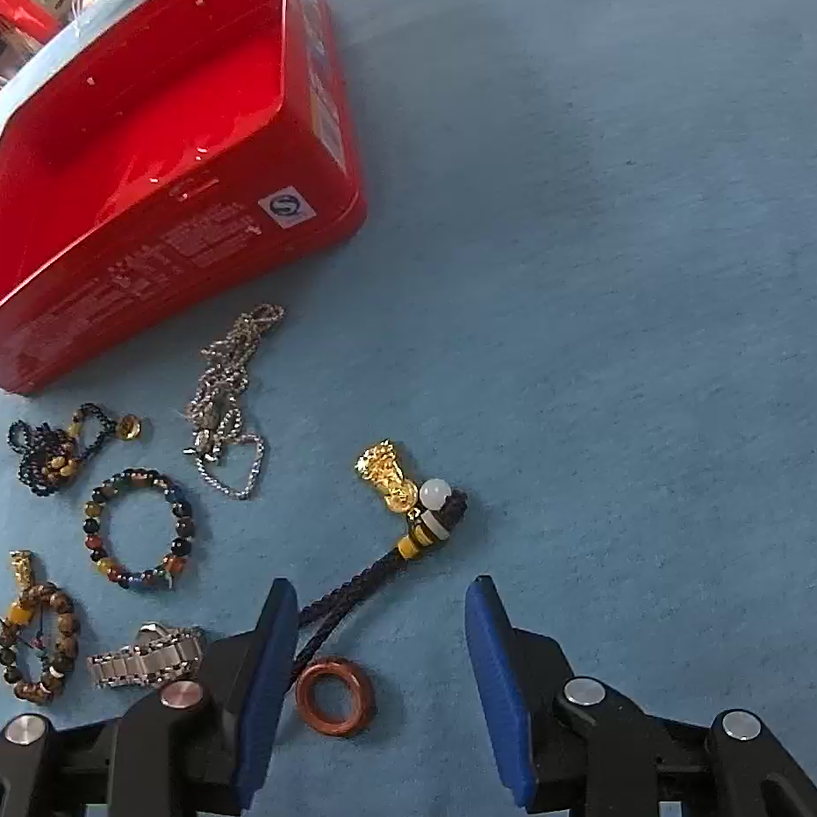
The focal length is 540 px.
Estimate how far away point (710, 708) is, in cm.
12.9
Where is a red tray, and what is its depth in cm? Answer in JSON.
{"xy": [237, 189], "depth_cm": 16.9}
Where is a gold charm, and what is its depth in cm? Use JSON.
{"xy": [378, 467], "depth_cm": 18.1}
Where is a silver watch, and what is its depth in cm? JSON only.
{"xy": [168, 653], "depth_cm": 19.1}
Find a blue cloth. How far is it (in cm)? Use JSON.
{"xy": [714, 265], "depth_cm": 15.2}
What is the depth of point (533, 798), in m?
0.062
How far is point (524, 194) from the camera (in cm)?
18.3
